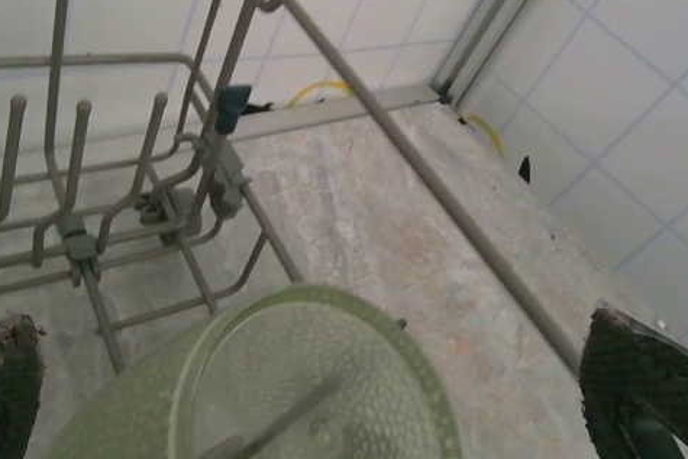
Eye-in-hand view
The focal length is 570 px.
- Which ways, and how much each, should the gripper shift so its fingertips land on the translucent green plastic tumbler near <291, 407>? Use a full sentence.
- For the tool tip to get to the translucent green plastic tumbler near <291, 407>, move it 0.4 cm to the left, 1.4 cm down and 0.2 cm back.
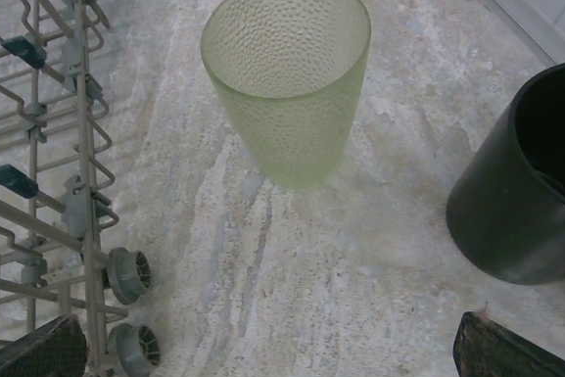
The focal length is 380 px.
- Which ways, and how much each, should the gripper shift so its fingertips land on the black mug near <516, 195>? Use a full sentence.
- For the tool tip to get to the black mug near <516, 195>, move it 10.6 cm to the right, 0.2 cm up and 7.6 cm forward.
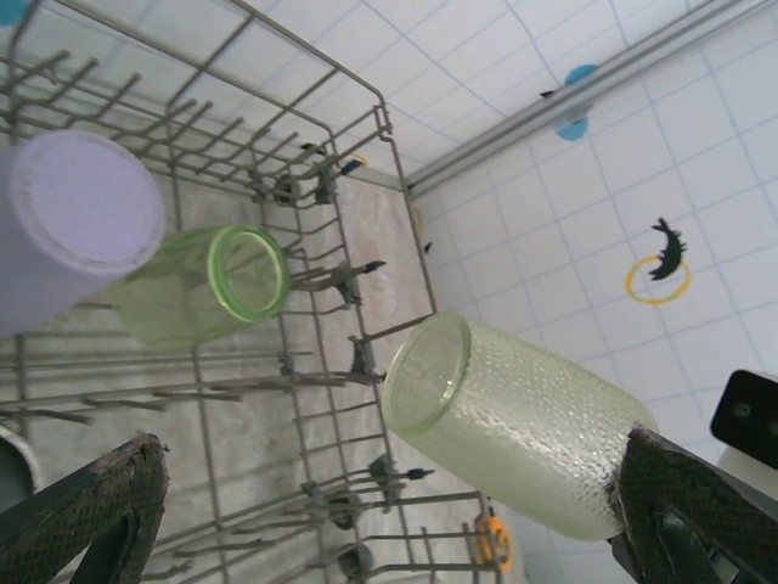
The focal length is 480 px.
- Which ways, and how much each, should the gripper shift so its fingertips land on the lavender cup? Use a full sentence.
- For the tool tip to get to the lavender cup, move it 12.3 cm to the left, 1.2 cm up and 10.4 cm forward.
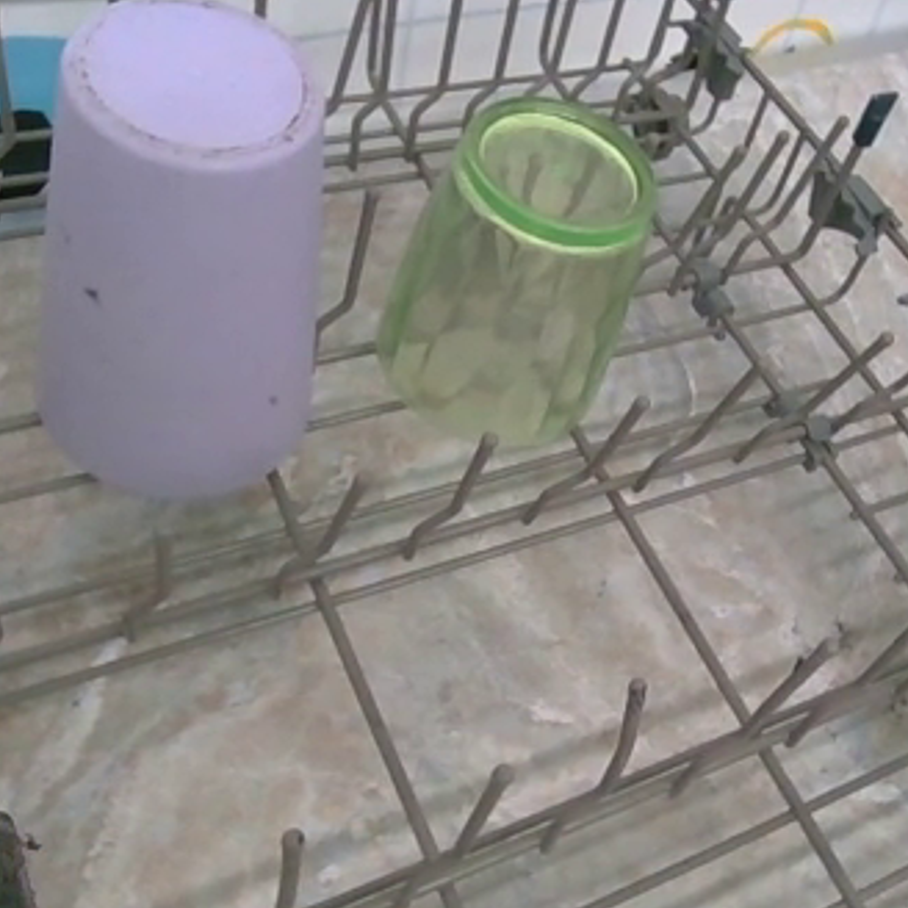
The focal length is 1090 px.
- Which ways, and how much each, should the gripper shift so its fingertips land on the lavender cup? Use a full sentence.
- For the tool tip to get to the lavender cup, move it 8.8 cm to the left, 0.7 cm up and 19.1 cm forward.
